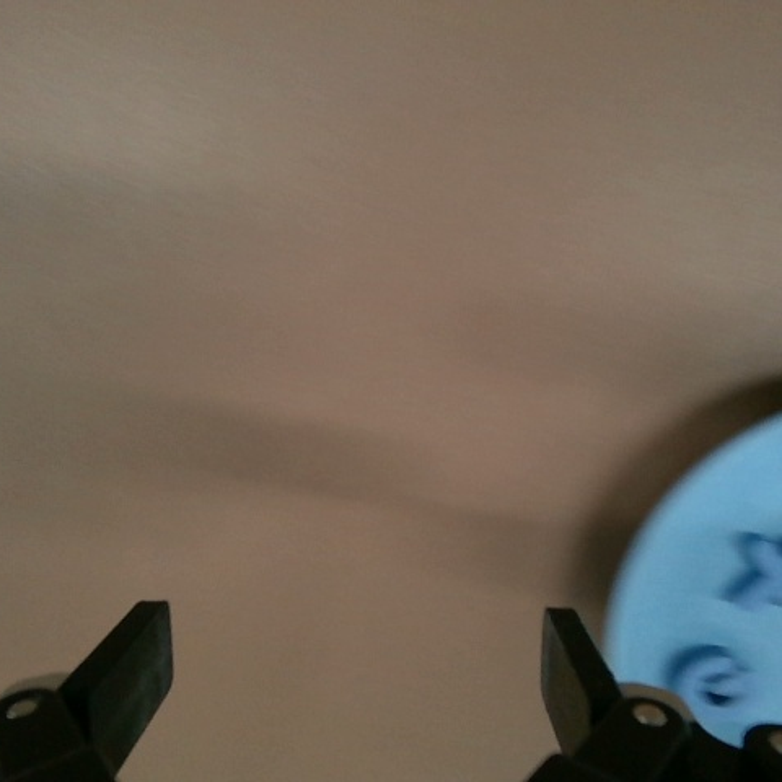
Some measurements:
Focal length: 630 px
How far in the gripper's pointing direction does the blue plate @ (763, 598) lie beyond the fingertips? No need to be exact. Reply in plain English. The approach-axis offset between the TCP and the blue plate @ (763, 598) is 9 cm.
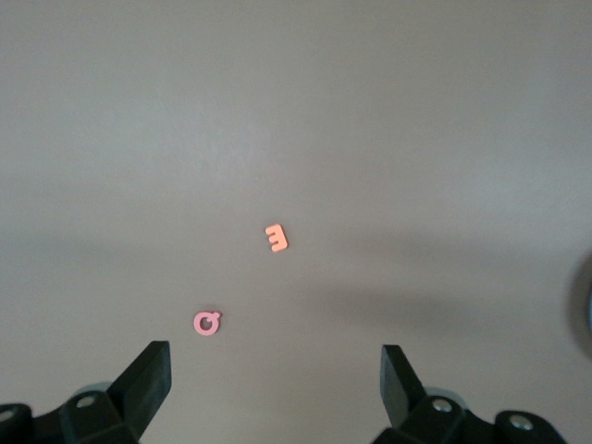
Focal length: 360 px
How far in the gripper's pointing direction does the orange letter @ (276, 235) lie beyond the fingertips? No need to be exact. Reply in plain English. The approach-axis offset between the TCP and the orange letter @ (276, 235) is 30 cm.
